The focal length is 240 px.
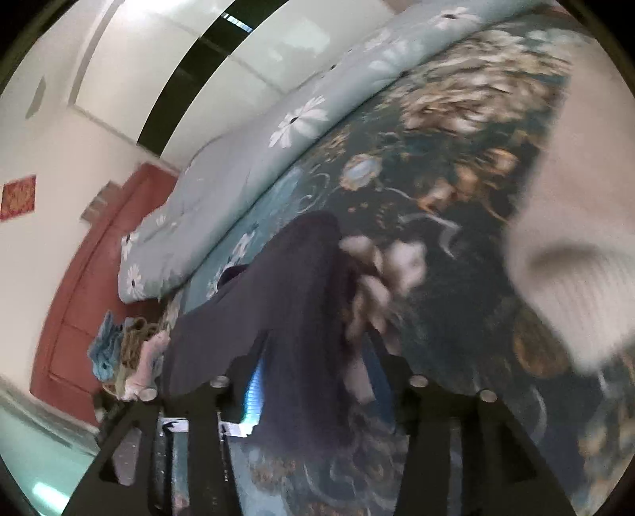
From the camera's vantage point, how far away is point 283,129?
531 millimetres

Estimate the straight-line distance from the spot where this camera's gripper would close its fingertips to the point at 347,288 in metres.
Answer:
0.102

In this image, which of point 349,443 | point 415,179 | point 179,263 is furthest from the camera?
point 179,263

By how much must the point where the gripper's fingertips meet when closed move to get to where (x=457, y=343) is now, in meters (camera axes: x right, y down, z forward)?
(0.089, 0.010, 0.001)

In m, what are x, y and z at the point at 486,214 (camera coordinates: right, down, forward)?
(0.131, -0.043, 0.149)

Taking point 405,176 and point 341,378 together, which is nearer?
point 341,378

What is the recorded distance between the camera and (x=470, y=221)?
158mm

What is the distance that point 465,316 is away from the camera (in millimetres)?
134

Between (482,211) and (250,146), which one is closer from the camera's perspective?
(482,211)

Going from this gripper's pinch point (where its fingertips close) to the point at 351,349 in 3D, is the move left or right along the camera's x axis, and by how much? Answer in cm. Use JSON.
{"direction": "right", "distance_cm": 2.9}

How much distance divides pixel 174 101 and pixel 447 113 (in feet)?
6.358

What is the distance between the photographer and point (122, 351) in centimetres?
44.7

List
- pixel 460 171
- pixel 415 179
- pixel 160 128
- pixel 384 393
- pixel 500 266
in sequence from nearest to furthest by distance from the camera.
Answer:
pixel 384 393
pixel 500 266
pixel 460 171
pixel 415 179
pixel 160 128

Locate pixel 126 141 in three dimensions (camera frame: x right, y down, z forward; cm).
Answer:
(-164.8, -113.1, 140.6)

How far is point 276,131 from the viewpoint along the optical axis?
1.866 ft

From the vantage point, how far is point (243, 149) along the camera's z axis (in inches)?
36.12

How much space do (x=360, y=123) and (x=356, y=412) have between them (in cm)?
43.6

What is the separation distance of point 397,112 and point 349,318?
32.1cm

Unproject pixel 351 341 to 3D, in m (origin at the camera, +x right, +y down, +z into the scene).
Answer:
(0.030, 0.059, 0.197)

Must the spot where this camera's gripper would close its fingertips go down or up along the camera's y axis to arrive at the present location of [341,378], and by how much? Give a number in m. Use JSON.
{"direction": "down", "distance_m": 0.051}

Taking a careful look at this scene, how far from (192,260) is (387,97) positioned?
733 mm

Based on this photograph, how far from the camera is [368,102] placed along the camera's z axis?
39.5 centimetres

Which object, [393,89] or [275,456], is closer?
[275,456]

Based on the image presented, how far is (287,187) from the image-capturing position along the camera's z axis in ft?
1.542

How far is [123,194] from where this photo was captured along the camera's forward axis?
46.34 inches

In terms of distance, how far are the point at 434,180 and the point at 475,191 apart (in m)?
0.048

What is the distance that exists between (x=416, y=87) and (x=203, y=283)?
697 mm
